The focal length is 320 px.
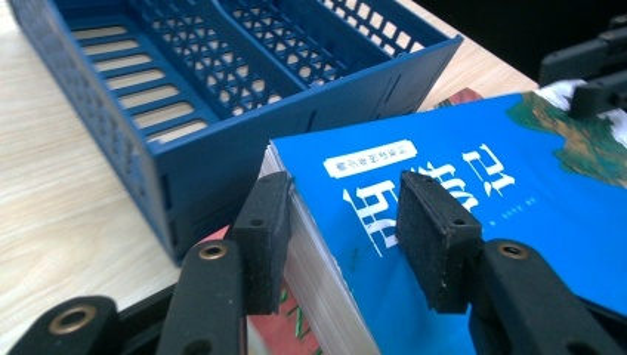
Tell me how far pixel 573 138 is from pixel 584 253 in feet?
0.28

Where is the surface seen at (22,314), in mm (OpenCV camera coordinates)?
(-139, 65, 153)

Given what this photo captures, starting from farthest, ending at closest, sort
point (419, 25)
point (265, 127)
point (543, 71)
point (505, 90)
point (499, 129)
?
point (505, 90) → point (419, 25) → point (543, 71) → point (499, 129) → point (265, 127)

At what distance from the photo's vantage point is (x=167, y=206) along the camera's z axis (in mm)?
141

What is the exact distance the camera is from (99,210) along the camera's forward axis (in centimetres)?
19.2

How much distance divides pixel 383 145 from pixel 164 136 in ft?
0.56

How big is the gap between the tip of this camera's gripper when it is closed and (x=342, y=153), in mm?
28

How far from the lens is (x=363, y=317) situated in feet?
0.28

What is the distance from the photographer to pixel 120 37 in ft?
0.94

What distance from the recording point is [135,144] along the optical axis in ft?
0.42

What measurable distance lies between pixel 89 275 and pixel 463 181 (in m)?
0.20

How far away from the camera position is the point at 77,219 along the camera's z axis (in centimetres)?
18.6

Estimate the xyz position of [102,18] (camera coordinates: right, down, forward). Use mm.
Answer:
(-196, -148, 295)

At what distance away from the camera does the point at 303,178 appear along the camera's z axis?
0.352 feet

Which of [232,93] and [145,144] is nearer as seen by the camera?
[145,144]

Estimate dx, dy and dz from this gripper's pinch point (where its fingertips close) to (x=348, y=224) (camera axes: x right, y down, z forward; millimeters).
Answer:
(3, 9, 1)

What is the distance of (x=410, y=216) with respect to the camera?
0.09m

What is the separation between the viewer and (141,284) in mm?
174

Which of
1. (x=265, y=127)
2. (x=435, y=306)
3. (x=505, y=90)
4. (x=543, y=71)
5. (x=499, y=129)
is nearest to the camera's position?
(x=435, y=306)

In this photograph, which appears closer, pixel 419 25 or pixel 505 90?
pixel 419 25

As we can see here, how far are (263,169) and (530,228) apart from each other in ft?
0.37

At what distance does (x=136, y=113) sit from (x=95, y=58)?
7.4 cm

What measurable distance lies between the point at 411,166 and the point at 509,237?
0.04 m

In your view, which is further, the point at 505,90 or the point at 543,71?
the point at 505,90

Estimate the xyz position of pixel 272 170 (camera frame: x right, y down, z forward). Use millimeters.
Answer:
(-16, -3, 124)

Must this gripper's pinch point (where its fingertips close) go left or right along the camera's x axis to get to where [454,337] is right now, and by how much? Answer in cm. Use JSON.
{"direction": "right", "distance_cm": 2.8}

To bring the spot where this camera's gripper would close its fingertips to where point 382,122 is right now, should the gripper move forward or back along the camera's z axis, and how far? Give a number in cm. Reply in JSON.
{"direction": "forward", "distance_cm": 3.8}
